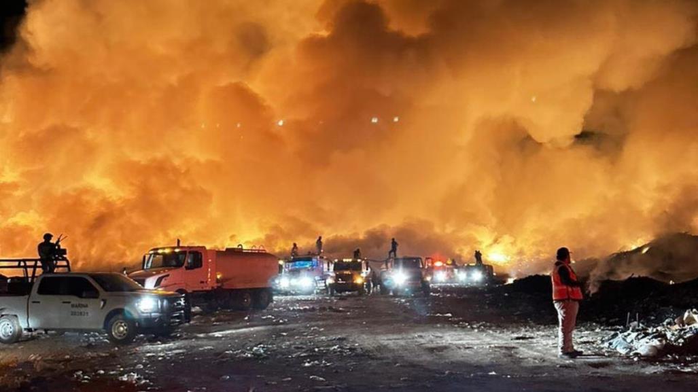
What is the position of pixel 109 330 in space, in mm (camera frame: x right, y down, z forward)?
(-4798, 2691, 12883)

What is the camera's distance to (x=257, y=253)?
71.8 ft

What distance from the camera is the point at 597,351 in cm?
1019

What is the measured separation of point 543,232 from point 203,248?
94.8 ft

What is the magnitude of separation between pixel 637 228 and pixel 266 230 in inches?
858

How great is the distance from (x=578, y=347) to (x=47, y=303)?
10405mm

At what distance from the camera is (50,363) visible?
10508 mm

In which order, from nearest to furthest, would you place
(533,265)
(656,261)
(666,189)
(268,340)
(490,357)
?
(490,357), (268,340), (656,261), (666,189), (533,265)

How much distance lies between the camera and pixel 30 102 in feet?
119

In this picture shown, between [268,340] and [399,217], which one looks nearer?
[268,340]

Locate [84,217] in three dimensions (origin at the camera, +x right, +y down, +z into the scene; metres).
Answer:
(-14.57, 1.16, 35.50)

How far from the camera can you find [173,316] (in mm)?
13617

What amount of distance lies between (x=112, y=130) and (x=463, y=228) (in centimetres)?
2332

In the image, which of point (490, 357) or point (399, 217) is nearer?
point (490, 357)

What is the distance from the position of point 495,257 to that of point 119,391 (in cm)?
3760

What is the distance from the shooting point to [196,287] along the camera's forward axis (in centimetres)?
1867

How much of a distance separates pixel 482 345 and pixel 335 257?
29.0 m

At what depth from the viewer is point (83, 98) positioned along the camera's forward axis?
37188 mm

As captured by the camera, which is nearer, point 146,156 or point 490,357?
point 490,357

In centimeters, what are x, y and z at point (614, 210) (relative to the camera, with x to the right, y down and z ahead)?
(1590, 86, 3866)

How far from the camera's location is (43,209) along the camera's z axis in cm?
3544

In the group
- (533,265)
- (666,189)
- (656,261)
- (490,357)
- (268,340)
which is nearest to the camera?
(490,357)

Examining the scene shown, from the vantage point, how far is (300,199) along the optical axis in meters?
41.4
